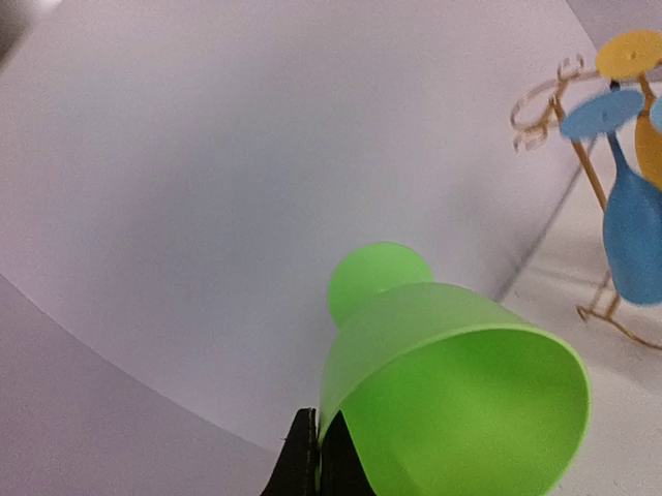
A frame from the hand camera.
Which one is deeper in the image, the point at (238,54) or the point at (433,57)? point at (433,57)
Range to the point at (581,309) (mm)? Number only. 437
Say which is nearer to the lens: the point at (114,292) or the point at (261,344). point at (114,292)
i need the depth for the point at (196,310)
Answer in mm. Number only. 486
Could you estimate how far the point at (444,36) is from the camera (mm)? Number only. 496
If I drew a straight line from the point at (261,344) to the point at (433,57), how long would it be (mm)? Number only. 534
